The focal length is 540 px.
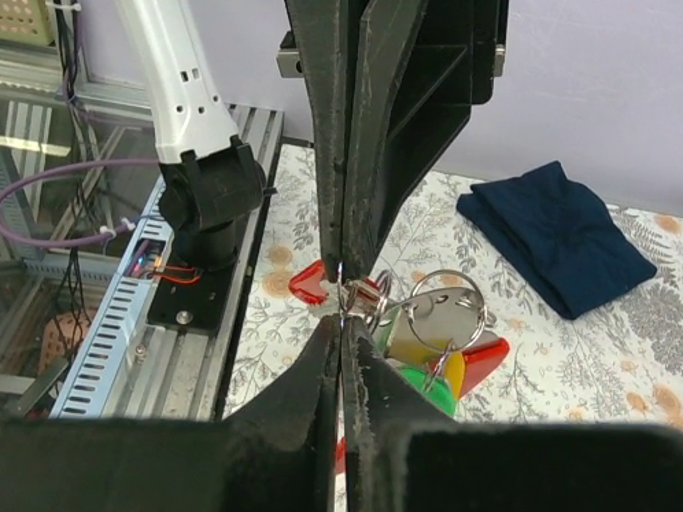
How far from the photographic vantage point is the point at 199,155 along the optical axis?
46.3 cm

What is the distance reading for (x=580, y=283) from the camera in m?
0.630

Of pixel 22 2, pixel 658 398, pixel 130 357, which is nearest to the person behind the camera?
pixel 130 357

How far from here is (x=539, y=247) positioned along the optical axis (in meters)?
0.655

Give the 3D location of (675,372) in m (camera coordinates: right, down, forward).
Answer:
(0.377, 0.132, 0.597)

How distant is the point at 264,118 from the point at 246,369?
41.5 cm

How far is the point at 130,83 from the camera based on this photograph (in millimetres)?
776

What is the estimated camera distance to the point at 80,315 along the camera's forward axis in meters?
0.519

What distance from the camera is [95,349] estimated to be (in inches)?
19.46

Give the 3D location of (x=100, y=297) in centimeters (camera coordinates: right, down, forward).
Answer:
(-24.3, 4.2, 54.0)

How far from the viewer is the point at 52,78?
30.21 inches

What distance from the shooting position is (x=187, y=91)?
17.63 inches

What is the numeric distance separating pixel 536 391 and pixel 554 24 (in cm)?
46.2

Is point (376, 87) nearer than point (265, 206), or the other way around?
point (376, 87)

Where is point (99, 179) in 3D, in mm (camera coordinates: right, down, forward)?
(-296, -94, 655)

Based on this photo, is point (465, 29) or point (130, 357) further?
point (130, 357)

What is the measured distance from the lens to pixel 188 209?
0.483 m

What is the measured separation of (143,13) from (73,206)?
28.7 centimetres

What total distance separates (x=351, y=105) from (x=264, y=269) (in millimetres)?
468

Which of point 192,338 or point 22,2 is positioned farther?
point 22,2

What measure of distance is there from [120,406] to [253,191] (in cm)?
22.3

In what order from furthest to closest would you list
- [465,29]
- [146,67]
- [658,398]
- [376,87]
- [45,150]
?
[45,150] → [658,398] → [146,67] → [465,29] → [376,87]

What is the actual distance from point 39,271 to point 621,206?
0.776m
